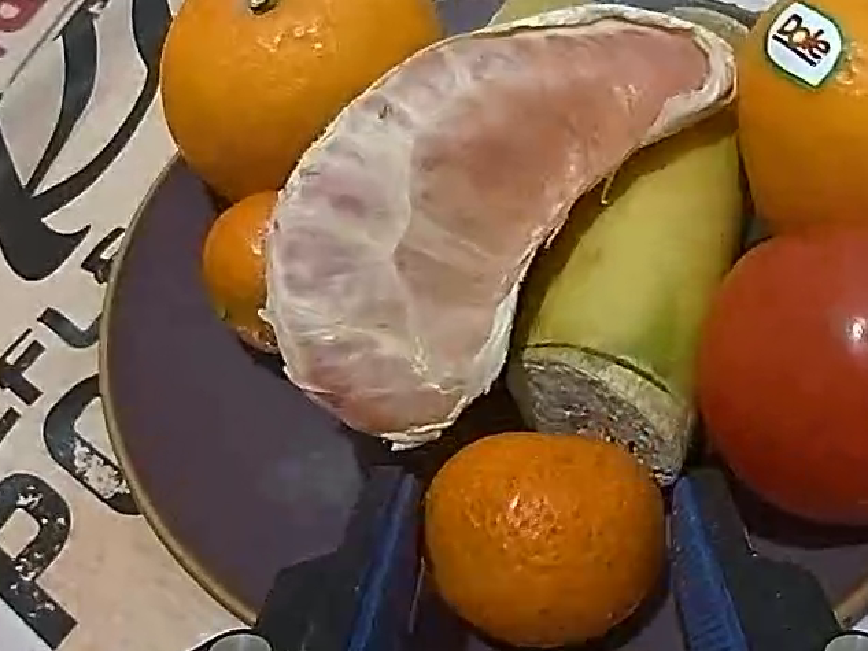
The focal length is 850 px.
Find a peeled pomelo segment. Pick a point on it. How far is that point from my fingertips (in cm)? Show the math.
Where the fingertips would meet: at (545, 525), depth ~ 12.9 cm
Peeled pomelo segment: at (455, 221), depth ~ 13.6 cm
Ahead = object depth - fingertip depth = 13.6 - 12.9 = 0.7 cm
Right of the fingertips ~ -1.4 cm
Down from the fingertips ~ -4.8 cm
Straight-line distance = sqrt(ahead**2 + right**2 + down**2) = sqrt(0.7**2 + (-1.4)**2 + (-4.8)**2) = 5.0 cm
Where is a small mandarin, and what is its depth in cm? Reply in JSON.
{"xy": [545, 536], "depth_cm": 11.2}
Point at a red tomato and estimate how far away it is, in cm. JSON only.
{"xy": [846, 378], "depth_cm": 11.9}
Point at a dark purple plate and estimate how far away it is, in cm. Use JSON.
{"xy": [236, 399], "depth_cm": 16.8}
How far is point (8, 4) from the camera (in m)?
0.284
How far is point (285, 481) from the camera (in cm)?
15.6
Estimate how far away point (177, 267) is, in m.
0.184
